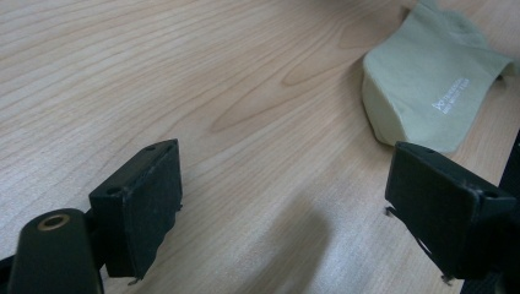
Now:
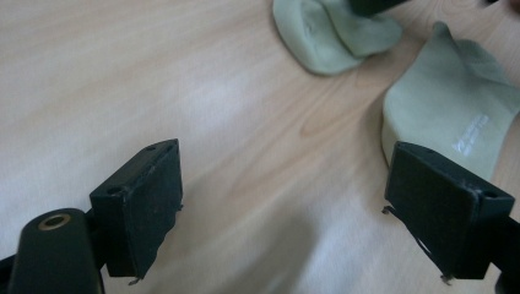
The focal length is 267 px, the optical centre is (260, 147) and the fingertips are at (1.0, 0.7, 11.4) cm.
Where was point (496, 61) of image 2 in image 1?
[481, 33]
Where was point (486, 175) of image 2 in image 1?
[462, 130]
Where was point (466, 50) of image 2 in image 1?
[451, 21]
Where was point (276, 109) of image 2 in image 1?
[259, 61]
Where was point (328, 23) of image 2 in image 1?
out of view
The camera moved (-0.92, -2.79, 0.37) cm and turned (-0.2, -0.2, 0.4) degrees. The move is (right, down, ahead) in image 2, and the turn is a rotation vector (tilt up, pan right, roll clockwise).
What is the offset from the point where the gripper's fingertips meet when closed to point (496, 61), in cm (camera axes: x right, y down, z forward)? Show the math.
Same point in image 1: (481, 33)
Lens distortion: small
Without the rotation = (481, 33) rotated by (0.2, 0.2, -0.4) degrees = (482, 30)
Parallax in y = 30 - 61 = -31 px
Pixels from centre = 30 - 147 = -117 px
Depth = (focal length * move down - pixels from centre * move ahead) / parallax = (267 * (-2.79) - (-117) * 0.37) / (-31) = (-744.93 - (-43.29)) / (-31) = -701.64 / (-31) = 22.6 cm
Right of the camera ≈ 20.2 cm
Down from the camera ≈ -7.3 cm
Offset = (right, down, depth) - fingertips = (20.2, -7.3, 22.6) - (1.0, 0.7, 11.4) = (19.2, -8.0, 11.2) cm
Is that point where the fingertips would close? no
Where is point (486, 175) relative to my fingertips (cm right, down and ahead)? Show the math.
Same point in image 1: (462, 130)
Lens distortion: small
Without the rotation = (462, 130) rotated by (0.2, 0.2, -0.4) degrees = (463, 128)
Parallax in y = 128 - 175 = -47 px
Pixels from centre = 128 - 147 = -19 px
Depth = (focal length * move down - pixels from centre * move ahead) / parallax = (267 * (-2.79) - (-19) * 0.37) / (-47) = (-744.93 - (-7.03)) / (-47) = -737.9 / (-47) = 15.7 cm
Right of the camera = (x - centre x) * depth / focal length = (486 - 260) * 15.7 / 267 = 13.3 cm
Down from the camera = (y - centre y) * depth / focal length = (175 - 147) * 15.7 / 267 = 1.6 cm
Offset = (right, down, depth) - fingertips = (13.3, 1.6, 15.7) - (1.0, 0.7, 11.4) = (12.3, 0.9, 4.3) cm
Is that point where the fingertips would close? no
